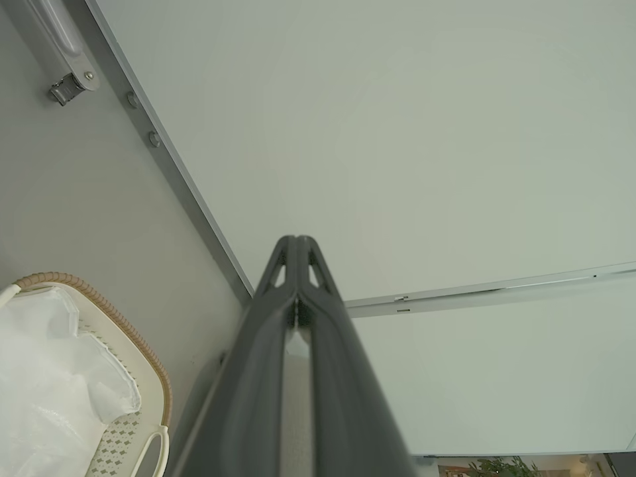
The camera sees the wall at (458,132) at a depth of 62cm.
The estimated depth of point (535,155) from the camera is 63cm.
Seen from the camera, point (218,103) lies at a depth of 61cm.
